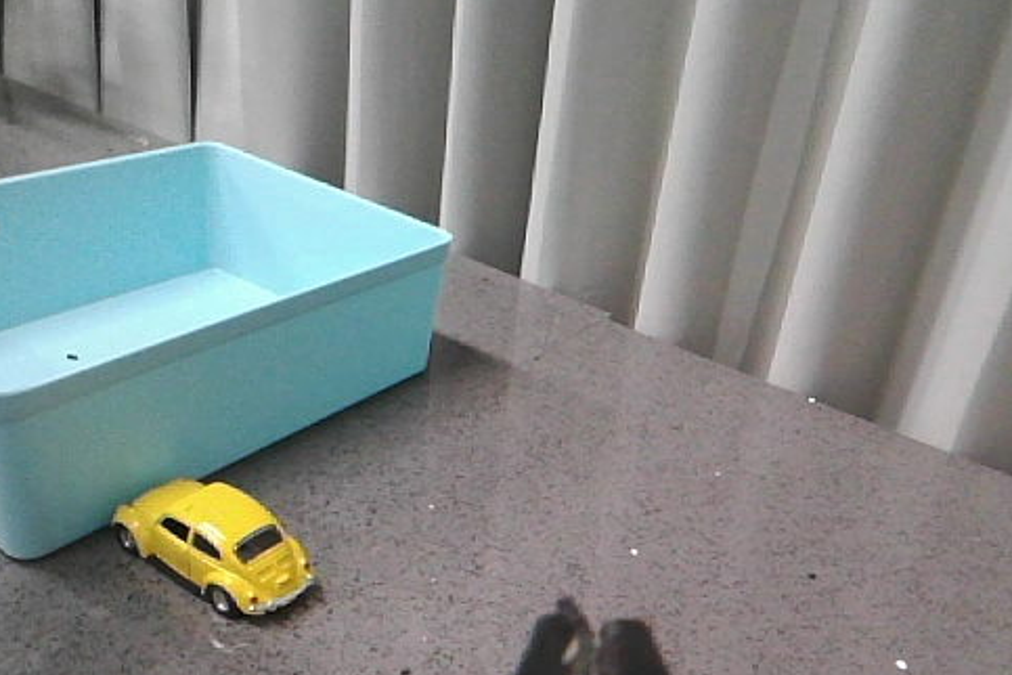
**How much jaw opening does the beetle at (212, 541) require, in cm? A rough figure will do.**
5 cm

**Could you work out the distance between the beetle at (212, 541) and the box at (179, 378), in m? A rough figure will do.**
0.09 m

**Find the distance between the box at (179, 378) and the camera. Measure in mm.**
525 mm

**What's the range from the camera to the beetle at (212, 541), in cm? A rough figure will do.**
49 cm

